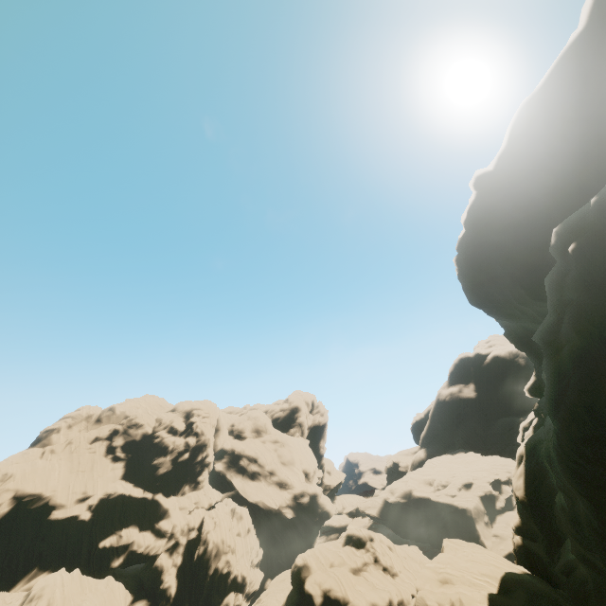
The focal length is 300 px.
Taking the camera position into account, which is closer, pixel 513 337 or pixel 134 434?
pixel 513 337

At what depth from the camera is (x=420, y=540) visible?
2598 inches

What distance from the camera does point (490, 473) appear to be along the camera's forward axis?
6259 cm

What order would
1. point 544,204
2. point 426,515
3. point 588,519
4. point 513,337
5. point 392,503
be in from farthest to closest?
1. point 392,503
2. point 426,515
3. point 513,337
4. point 544,204
5. point 588,519

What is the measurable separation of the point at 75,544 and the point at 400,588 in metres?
46.7

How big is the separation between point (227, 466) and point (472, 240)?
254ft

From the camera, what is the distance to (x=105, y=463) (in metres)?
55.8

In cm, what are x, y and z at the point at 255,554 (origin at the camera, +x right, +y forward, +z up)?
(-933, 5909, -4903)

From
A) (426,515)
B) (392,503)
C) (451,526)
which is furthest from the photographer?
(392,503)

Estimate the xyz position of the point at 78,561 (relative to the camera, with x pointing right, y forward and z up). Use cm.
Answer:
(-3319, 4472, -3822)

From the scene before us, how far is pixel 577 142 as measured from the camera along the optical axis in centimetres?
2419

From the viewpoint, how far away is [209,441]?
205ft

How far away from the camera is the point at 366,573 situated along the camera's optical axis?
3478 cm

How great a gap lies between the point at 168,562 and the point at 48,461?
1056 inches

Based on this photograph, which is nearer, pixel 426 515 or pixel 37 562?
pixel 37 562

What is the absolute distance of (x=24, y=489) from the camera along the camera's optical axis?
45375mm

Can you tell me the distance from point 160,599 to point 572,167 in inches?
2798

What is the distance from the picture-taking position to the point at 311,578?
110ft

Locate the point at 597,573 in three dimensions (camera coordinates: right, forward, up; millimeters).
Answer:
(13084, 13484, -12031)

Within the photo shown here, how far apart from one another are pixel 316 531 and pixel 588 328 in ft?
272

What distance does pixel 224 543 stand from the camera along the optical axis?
5197 cm

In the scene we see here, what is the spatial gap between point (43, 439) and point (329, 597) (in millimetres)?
57641

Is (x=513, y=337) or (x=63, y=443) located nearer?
(x=513, y=337)
